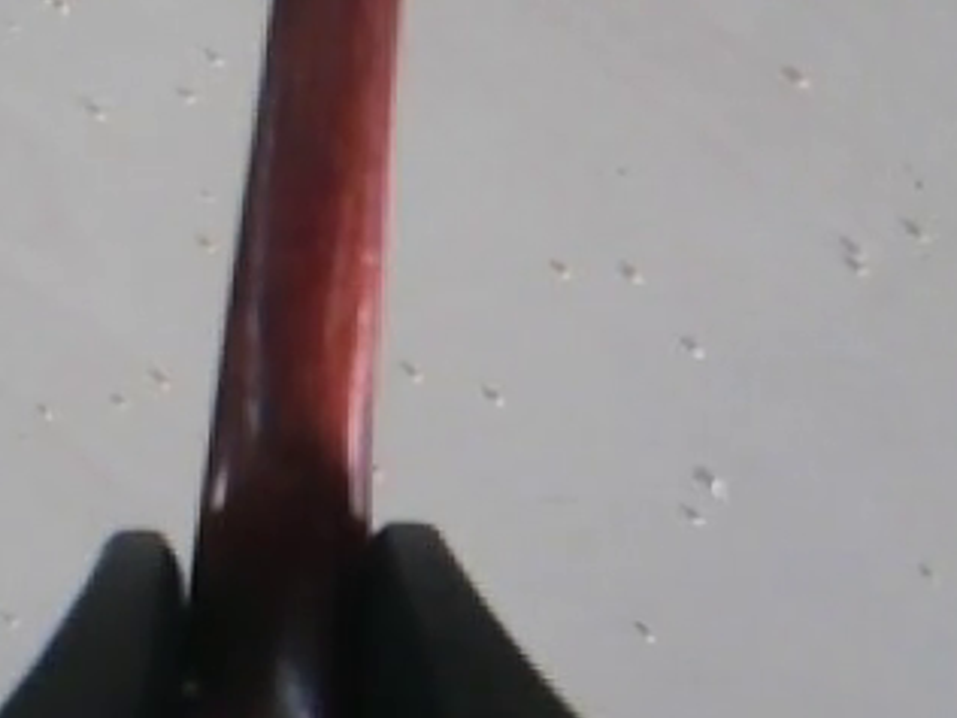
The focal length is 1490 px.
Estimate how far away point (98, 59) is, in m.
0.256
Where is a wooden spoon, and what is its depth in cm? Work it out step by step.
Position in the image: (286, 489)
Edges: (241, 234), (383, 249)
Size in pixels = √((383 - 241)² + (249 - 234)²) = 143 px
Actual size ≈ 1.0 cm
Depth = focal length × actual size / size in pixels = 1490 × 1.0 / 143 = 10.4 cm
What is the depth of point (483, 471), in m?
0.261
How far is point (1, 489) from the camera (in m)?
0.290
